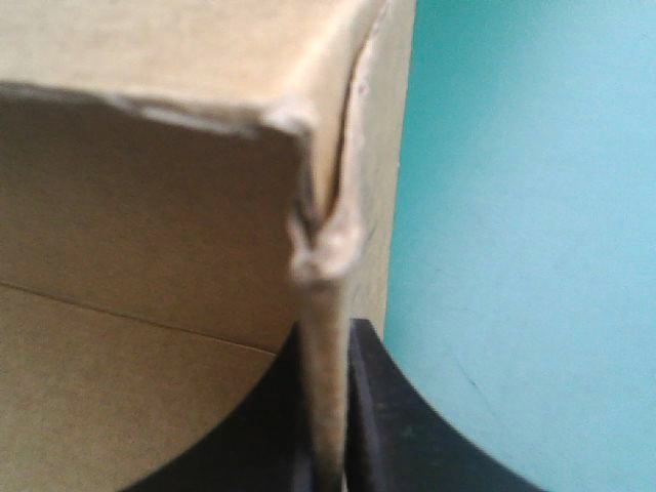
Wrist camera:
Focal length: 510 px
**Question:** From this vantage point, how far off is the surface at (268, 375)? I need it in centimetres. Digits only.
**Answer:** 9.1

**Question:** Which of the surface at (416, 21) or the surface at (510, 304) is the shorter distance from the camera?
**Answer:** surface at (510, 304)

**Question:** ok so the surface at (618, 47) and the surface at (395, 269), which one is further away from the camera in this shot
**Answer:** surface at (618, 47)

